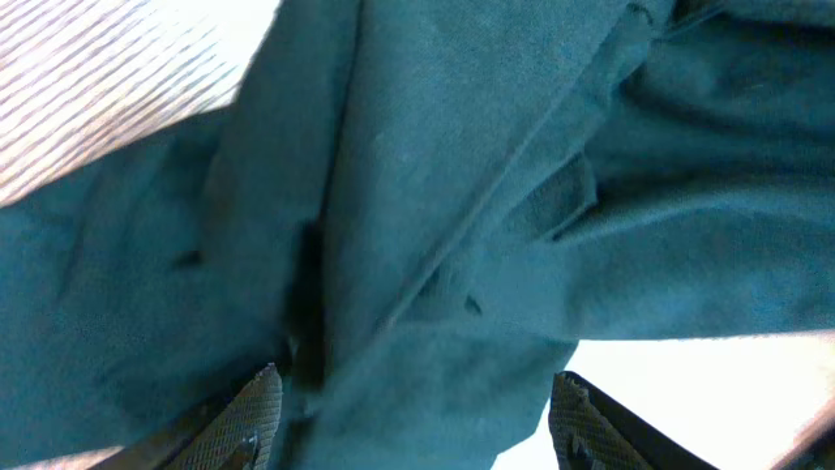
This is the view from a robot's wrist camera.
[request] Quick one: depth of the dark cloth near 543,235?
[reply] 16.6 centimetres.
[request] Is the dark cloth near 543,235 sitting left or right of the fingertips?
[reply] Right.
